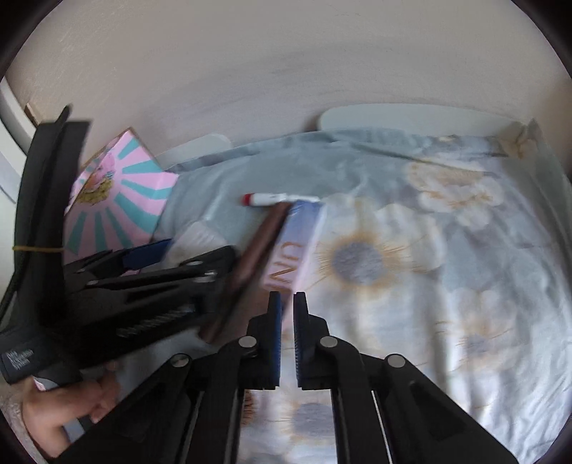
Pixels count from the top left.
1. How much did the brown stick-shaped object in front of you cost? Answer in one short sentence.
I can't tell its price from the photo.
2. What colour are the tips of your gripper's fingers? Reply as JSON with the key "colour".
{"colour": "black"}
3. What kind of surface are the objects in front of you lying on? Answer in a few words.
A flower-patterned fabric
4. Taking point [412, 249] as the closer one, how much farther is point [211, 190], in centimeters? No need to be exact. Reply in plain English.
The gap is 7cm.
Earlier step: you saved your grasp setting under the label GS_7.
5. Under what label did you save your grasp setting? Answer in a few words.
Label GS_7
